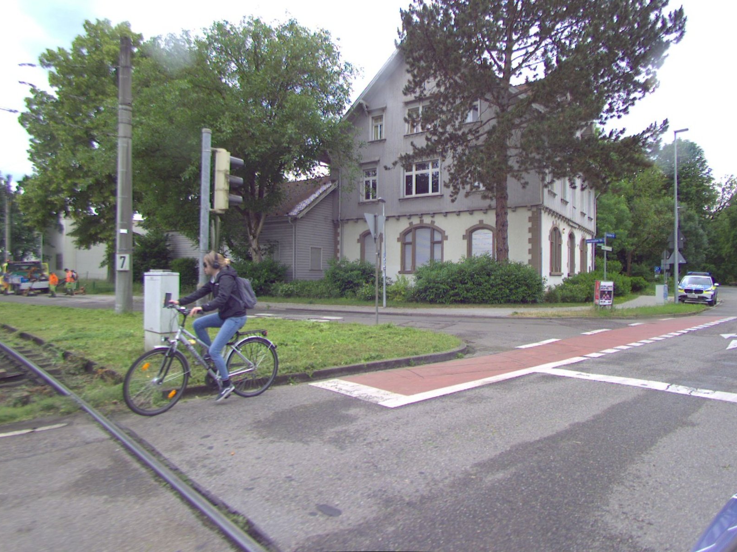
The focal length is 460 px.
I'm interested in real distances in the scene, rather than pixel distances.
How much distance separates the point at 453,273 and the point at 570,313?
5.27 meters

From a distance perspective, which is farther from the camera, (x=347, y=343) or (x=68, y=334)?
(x=68, y=334)

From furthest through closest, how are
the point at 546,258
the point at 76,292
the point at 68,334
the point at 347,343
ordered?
the point at 76,292 → the point at 546,258 → the point at 68,334 → the point at 347,343

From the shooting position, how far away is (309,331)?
34.7ft

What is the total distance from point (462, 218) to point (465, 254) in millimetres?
1902

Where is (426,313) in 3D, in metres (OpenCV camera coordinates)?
(2.18, 1.32, 16.99)

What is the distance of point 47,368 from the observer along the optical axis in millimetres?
8224

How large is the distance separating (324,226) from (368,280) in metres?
6.93

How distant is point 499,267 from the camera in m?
20.2

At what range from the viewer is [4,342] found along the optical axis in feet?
35.3

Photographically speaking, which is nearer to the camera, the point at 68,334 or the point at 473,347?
the point at 473,347

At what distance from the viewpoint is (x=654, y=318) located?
1594 cm

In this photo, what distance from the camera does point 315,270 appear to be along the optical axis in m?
28.5

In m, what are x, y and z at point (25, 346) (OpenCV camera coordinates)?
(-7.77, 1.54, 10.57)

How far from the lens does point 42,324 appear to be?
507 inches

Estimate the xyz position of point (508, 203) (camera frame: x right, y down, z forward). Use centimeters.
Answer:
(640, -320, 2072)

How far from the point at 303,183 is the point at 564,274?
58.3ft

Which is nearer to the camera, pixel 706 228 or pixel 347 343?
pixel 347 343

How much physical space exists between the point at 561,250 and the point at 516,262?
849cm

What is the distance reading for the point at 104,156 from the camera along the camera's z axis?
73.3ft

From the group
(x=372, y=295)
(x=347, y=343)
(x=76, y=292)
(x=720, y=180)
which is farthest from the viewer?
(x=720, y=180)

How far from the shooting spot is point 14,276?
33.0m

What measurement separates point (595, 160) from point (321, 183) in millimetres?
17700
